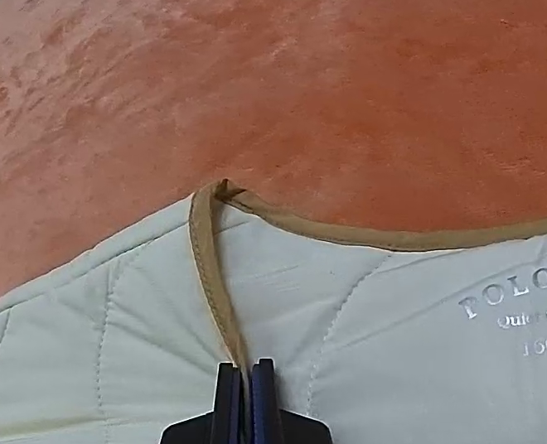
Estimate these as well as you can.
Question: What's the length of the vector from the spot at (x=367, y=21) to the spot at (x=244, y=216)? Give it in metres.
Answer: 0.115

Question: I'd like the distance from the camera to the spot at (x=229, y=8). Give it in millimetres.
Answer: 270

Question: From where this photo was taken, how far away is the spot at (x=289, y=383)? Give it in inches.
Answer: 4.3

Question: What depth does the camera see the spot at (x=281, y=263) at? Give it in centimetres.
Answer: 13.5

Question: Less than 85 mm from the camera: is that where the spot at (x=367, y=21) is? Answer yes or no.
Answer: No

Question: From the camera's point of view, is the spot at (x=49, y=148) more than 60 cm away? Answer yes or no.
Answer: No

